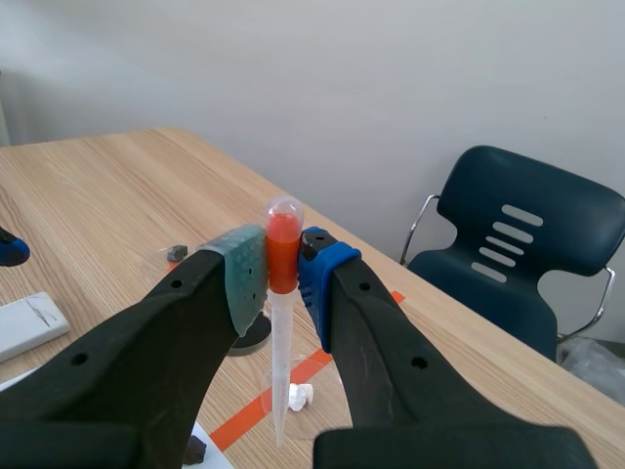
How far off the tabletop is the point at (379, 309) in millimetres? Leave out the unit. 302
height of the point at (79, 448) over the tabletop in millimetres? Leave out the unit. 307
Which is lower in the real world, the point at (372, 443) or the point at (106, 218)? point at (106, 218)
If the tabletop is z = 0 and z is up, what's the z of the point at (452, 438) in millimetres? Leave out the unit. 316
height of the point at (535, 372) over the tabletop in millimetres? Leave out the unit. 0
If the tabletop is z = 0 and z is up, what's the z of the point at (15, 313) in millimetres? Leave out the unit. 17
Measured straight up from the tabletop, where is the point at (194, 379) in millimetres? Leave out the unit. 277
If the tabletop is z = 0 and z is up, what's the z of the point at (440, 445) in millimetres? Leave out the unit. 315
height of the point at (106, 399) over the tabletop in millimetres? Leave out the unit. 296
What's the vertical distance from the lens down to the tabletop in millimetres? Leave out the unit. 356
